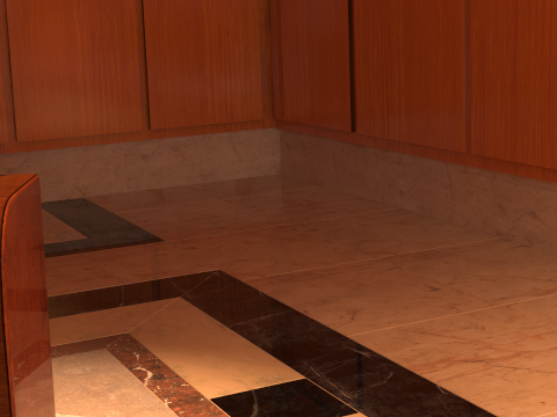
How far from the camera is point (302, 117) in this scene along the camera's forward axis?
4.86 metres

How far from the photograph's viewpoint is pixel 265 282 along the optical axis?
3.22 meters

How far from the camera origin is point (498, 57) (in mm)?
3514

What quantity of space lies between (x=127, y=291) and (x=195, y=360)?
2.32ft

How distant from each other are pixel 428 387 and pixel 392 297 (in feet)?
2.35

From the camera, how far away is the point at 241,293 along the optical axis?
10.2ft

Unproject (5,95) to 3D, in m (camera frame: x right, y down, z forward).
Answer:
(-1.21, -0.50, 4.54)

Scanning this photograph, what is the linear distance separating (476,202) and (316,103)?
1.16 m

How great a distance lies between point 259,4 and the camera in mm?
5020

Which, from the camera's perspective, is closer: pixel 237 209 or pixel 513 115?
pixel 513 115

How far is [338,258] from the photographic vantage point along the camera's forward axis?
3.47 metres

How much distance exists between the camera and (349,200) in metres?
4.47

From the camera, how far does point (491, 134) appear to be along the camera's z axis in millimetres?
3602

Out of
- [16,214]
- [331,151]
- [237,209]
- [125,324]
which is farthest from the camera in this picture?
[331,151]

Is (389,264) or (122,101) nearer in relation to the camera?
(389,264)

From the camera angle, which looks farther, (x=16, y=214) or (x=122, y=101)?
(x=122, y=101)

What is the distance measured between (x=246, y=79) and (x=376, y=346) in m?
2.67

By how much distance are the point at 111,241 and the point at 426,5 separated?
148 cm

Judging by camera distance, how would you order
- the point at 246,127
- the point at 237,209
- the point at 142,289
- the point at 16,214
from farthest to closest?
the point at 246,127, the point at 237,209, the point at 142,289, the point at 16,214

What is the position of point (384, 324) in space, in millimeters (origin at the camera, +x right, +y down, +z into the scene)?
(283, 310, 2753)

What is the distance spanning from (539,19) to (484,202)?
2.47 feet

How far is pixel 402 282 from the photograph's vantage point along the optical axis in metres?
3.16

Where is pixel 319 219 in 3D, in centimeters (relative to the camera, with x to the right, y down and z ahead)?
(16, 4, 411)
